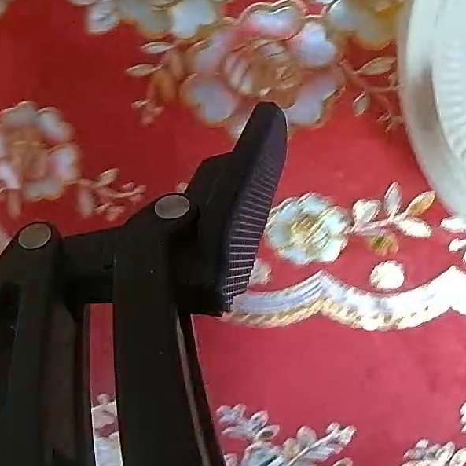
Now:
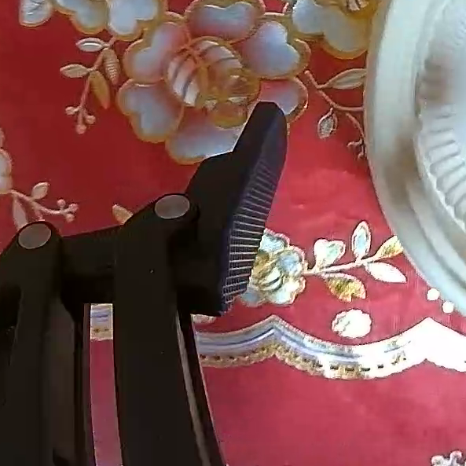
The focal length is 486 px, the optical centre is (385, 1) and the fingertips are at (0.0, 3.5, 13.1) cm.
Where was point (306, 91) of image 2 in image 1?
[343, 77]
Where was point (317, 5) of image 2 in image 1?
[349, 7]
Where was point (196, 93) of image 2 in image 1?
[250, 84]
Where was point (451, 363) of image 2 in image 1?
out of view
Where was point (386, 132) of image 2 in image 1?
[410, 109]
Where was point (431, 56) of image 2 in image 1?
[442, 47]
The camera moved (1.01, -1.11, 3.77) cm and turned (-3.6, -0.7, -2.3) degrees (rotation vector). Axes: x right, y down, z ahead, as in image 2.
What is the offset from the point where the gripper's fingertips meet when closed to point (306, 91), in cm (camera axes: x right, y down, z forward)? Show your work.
Same point in image 1: (343, 77)
Lens distortion: small
With the camera's turn undone = (343, 77) rotated by (3.6, 0.7, 2.3) degrees = (347, 44)
Parallax in y = 44 − 91 = -47 px
Pixels from centre = 44 − 1 = 43 px
Depth = (focal length × move down − pixels from centre × move ahead) / parallax = (486 × (-1.11) − 43 × 3.77) / (-47) = (-539.46 − 162.11) / (-47) = -701.57 / (-47) = 14.9 cm
Right of the camera = (x − centre x) × depth / focal length = (306 − 385) × 14.9 / 486 = -2.4 cm
Down from the camera = (y − centre y) × depth / focal length = (91 − 1) × 14.9 / 486 = 2.8 cm
From the fingertips = (right, down, depth) − fingertips = (-2.4, 2.8, 14.9) − (0.0, 3.5, 13.1) = (-2.4, -0.7, 1.8) cm
Is that point where the fingertips would close? no
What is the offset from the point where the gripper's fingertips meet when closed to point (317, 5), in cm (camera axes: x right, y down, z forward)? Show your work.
Same point in image 1: (349, 7)
Lens distortion: small
With the camera's turn undone = (349, 7) rotated by (3.6, 0.7, 2.3) degrees = (355, -25)
Parallax in x = 355 − 317 = 38 px
Pixels from centre = 355 − 385 = -30 px
Depth = (focal length × move right − pixels from centre × move ahead) / parallax = (486 × 1.01 − (-30) × 3.77) / 38 = (490.86 − (-113.1)) / 38 = 603.96 / 38 = 15.9 cm
Right of the camera = (x − centre x) × depth / focal length = (317 − 385) × 15.9 / 486 = -2.2 cm
Down from the camera = (y − centre y) × depth / focal length = (5 − 1) × 15.9 / 486 = 0.1 cm
From the fingertips = (right, down, depth) − fingertips = (-2.2, 0.1, 15.9) − (0.0, 3.5, 13.1) = (-2.2, -3.4, 2.8) cm
Is that point where the fingertips would close? no
